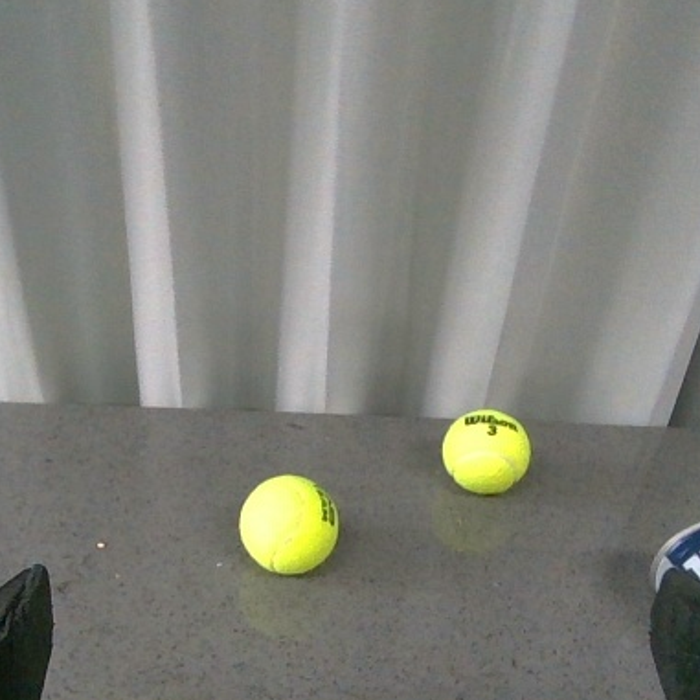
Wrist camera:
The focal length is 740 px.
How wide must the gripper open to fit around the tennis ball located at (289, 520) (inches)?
I'd put it at 2.6 in.
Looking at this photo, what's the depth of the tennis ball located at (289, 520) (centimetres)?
Looks like 47.5 cm.
